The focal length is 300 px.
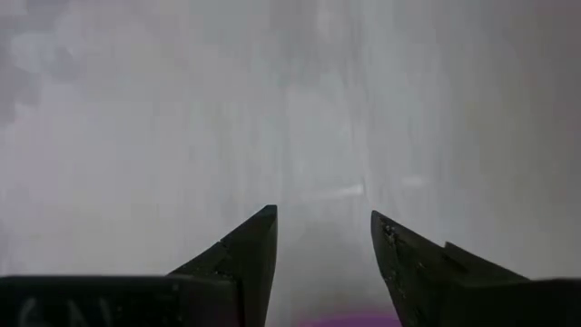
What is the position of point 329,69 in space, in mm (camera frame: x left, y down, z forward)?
(-30, -74, 230)

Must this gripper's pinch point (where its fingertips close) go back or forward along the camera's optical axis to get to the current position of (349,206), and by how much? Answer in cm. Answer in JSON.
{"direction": "forward", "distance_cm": 9.5}

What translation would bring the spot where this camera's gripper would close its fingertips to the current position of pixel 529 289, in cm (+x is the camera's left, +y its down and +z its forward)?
(-2.3, -0.1, -6.8)

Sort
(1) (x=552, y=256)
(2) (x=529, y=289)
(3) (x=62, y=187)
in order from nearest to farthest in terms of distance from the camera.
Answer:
(2) (x=529, y=289), (1) (x=552, y=256), (3) (x=62, y=187)

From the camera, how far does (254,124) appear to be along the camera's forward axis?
226 mm

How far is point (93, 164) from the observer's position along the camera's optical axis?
232 mm

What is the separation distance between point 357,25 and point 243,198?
16.4 centimetres

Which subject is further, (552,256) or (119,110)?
(119,110)

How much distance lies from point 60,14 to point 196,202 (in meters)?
0.226

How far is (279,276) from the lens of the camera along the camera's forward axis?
20.0 centimetres

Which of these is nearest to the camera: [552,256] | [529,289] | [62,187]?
[529,289]

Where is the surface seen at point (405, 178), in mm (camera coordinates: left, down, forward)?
(-80, 10, 205)

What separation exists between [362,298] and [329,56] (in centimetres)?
17.9

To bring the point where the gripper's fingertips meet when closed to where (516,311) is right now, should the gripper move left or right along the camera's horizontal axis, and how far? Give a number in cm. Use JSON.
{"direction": "right", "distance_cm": 2.3}

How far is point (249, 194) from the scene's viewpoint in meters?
0.215

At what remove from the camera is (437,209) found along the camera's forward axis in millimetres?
198

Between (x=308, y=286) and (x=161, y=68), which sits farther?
(x=161, y=68)

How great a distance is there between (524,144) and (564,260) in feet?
0.252

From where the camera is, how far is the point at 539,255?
0.607 ft

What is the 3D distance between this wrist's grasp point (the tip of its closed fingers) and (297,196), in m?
0.102

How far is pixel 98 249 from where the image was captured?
21.7 centimetres

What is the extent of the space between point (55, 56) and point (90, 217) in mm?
152

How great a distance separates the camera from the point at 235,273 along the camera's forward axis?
0.060 meters

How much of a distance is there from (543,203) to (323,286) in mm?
155

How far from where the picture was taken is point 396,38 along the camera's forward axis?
0.754ft

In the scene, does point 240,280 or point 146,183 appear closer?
point 240,280

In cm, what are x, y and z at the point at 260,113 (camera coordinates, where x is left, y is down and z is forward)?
(2.4, -4.0, 22.8)
